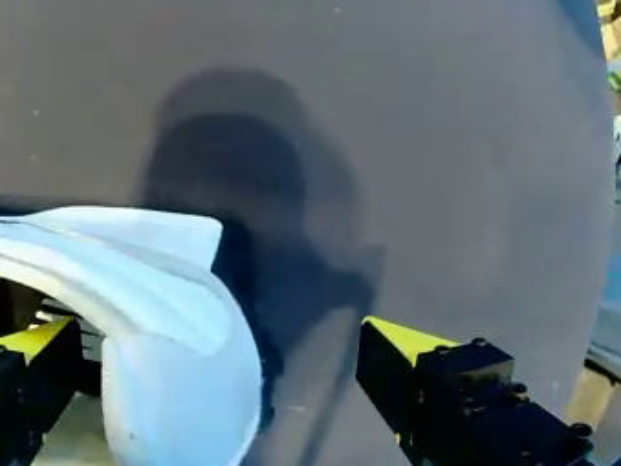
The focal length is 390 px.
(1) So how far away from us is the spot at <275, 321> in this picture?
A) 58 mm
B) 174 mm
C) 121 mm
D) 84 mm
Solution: B
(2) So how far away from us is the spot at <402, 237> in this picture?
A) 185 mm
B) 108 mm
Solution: A
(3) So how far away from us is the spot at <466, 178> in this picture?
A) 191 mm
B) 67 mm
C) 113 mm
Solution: A
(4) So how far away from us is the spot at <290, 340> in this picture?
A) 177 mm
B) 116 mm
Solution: A
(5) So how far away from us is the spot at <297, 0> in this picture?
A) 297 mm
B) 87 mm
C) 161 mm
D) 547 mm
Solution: C
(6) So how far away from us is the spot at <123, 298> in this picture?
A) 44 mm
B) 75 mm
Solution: B
